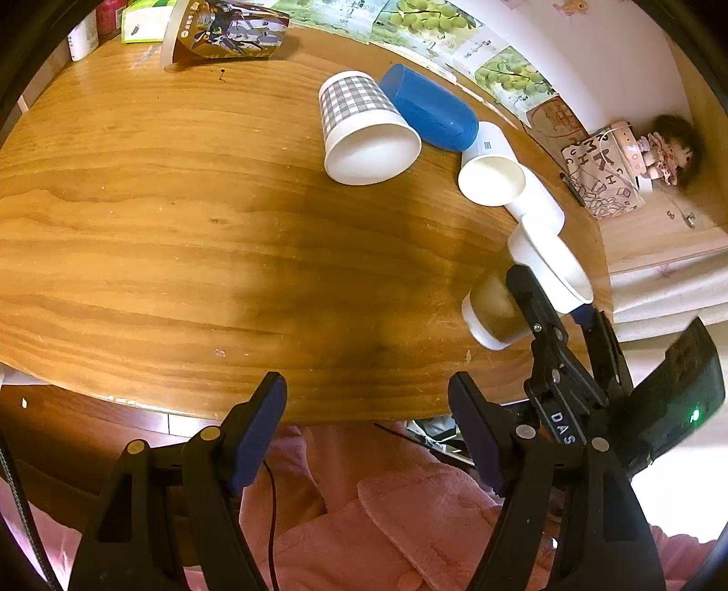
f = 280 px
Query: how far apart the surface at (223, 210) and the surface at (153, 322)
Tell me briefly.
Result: I get 0.086 m.
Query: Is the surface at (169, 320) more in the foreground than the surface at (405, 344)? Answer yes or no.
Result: yes
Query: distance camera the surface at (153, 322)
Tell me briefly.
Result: I'd say 0.136 m.
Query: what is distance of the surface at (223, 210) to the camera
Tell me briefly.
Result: Depth: 0.163 m.
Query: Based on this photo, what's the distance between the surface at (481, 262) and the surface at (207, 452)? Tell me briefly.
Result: They're about 0.271 m apart.
